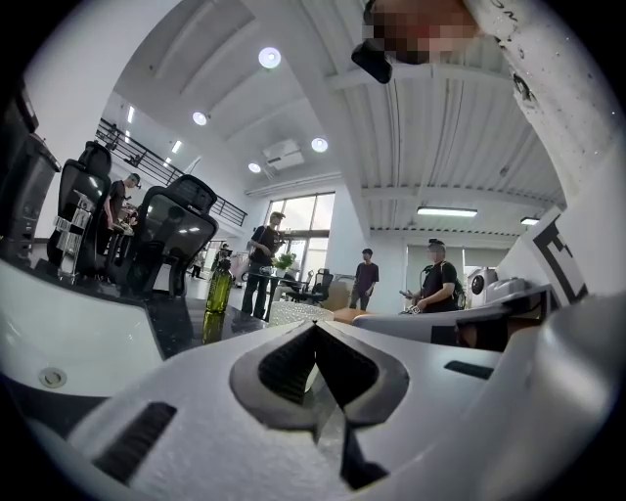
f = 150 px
Prompt: What's the camera depth reading for point (217,168), in centimeters? Roughly is fine. Tell me briefly.
Response: That's 453 cm.

Prompt: what is distance of point (217,204) to the camera
I need it in centimeters. Roughly is fine. Tell me briefly.
Response: Its depth is about 485 cm.

Prompt: What's the distance to point (305,125) from the camera position, in centimeters? Roughly is fine. Tell me briefly.
Response: The depth is 329 cm.

Prompt: Point (334,207) is how far from the camera, in centimeters? Roughly is fine. Tell me briefly.
Response: Point (334,207) sits about 501 cm away.

Prompt: Who's farther from the camera here, point (299,112) or point (335,133)? Tell me briefly.
Response: That would be point (299,112).

Prompt: Could you estimate how far point (267,151) is from the camera, in centimeters? Roughly is fine. Tell me briefly.
Response: Close to 431 cm.

Prompt: distance point (305,125) and point (335,133)
I need it in centimeters. Roughly is fine. Tell me briefly.
Response: approx 271 cm

Prompt: Now find how far point (299,112) is from point (334,207). I need it in centimeters. Roughly is fine. Tell me briefly.
Response: That's roughly 310 cm.

